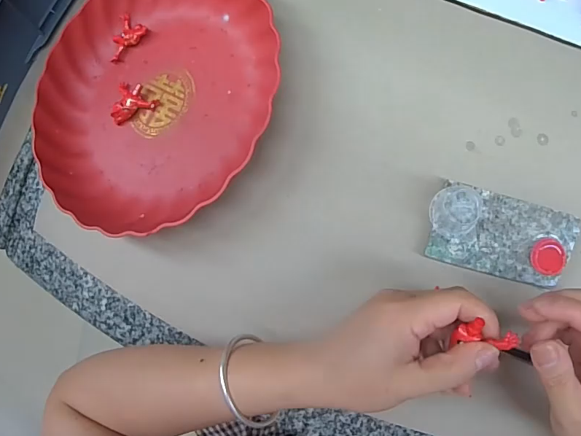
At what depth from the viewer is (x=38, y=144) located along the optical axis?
1.286ft

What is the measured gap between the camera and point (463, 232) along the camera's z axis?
0.316 m

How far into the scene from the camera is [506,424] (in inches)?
12.10

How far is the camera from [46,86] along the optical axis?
0.399 meters

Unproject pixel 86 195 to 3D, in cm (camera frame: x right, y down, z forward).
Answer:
(-19.0, -1.3, 38.4)

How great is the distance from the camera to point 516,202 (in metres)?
0.310

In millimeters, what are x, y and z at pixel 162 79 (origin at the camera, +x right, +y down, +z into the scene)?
(-129, -125, 407)

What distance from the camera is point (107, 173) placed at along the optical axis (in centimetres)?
41.2

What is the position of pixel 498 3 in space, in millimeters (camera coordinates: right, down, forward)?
(180, -193, 339)

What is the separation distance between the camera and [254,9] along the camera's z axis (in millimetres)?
353

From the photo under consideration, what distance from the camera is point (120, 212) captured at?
387 mm

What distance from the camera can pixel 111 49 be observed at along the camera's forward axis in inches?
16.76

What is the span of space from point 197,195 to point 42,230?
20.5 cm
